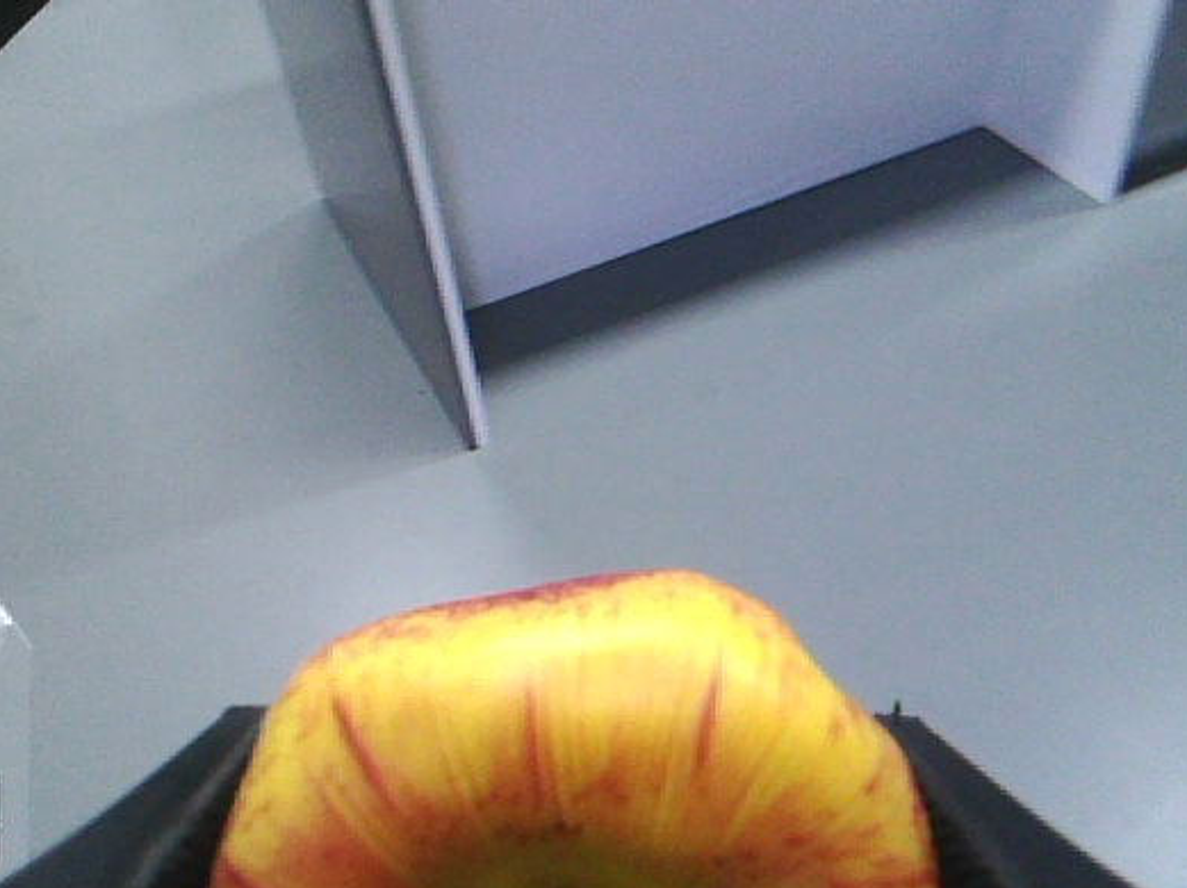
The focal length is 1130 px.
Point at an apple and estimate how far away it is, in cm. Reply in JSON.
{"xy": [563, 836], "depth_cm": 9.1}
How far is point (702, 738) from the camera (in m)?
0.09
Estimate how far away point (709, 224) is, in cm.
200.2
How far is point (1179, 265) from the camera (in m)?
1.81
